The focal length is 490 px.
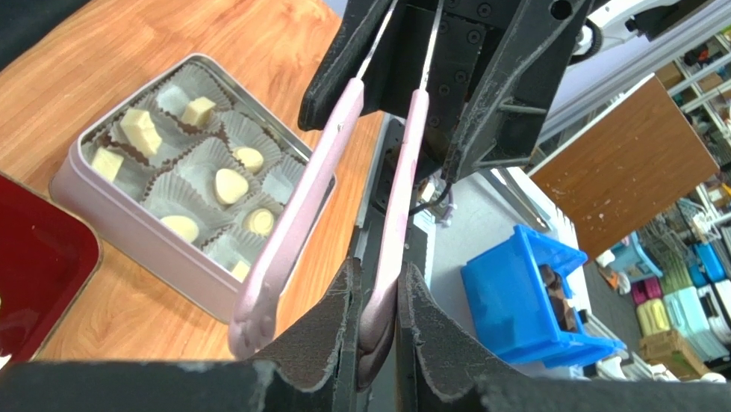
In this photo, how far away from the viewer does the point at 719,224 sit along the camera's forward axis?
3.70 metres

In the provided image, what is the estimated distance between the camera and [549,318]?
0.55m

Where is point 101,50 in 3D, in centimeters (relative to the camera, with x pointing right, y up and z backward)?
(-23.8, 14.0, -44.6)

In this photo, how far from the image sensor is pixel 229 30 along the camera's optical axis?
0.59 m

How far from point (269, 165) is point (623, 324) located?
3.65m

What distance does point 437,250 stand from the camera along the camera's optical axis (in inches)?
26.24

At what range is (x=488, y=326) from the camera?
0.62m

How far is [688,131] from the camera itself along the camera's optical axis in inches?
91.01

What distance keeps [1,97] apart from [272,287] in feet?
1.16

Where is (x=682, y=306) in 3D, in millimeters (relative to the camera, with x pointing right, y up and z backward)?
(2329, -742, -3448)

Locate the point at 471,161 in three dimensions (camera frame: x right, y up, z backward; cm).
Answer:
(3.8, 1.6, -17.2)

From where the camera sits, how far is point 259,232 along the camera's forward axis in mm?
436

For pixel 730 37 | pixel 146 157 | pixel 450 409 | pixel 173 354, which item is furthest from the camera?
pixel 730 37

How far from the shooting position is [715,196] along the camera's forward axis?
12.862ft

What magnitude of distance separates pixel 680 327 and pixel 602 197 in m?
1.60

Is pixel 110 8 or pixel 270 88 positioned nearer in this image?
pixel 110 8

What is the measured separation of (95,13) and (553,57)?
44.0cm

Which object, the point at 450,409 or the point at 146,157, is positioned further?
the point at 146,157

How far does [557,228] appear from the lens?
1020 mm

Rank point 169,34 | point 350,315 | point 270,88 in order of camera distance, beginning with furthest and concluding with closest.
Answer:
1. point 270,88
2. point 169,34
3. point 350,315

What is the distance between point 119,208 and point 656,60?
837mm

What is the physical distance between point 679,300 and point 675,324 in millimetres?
175

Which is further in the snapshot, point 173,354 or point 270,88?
point 270,88
